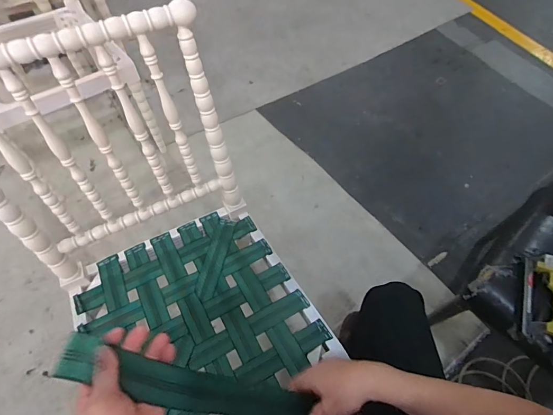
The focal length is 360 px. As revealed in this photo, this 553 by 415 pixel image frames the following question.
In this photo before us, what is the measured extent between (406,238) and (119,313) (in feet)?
3.11

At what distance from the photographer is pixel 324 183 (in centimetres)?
142.7

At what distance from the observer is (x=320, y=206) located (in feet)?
4.54

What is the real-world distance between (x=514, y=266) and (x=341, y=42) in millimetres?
1542

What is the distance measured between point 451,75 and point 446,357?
1335mm

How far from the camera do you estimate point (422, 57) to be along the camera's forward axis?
1.80 m

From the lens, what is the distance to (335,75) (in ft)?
6.03

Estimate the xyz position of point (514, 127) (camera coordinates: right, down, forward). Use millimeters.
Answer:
(1045, -350, 1501)

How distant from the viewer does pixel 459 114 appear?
1638mm

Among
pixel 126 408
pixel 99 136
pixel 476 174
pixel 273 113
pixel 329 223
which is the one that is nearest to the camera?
pixel 126 408

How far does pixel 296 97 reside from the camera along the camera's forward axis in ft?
5.48

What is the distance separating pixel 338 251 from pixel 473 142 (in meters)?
0.86

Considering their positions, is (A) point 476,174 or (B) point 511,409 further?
(A) point 476,174

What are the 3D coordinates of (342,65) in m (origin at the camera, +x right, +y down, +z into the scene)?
(0.342, -0.735, 1.832)

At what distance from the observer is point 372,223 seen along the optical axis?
1318mm

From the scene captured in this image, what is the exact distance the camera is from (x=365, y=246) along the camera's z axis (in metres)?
1.29

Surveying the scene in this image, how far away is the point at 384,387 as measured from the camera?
47.4 centimetres

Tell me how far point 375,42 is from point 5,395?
2056mm

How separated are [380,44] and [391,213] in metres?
0.98

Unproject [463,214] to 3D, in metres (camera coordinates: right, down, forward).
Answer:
(0.723, 0.028, 1.336)

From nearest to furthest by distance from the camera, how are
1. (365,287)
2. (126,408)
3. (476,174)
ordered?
(126,408), (365,287), (476,174)

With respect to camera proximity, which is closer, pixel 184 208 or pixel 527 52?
pixel 184 208

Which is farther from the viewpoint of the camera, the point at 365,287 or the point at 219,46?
the point at 219,46
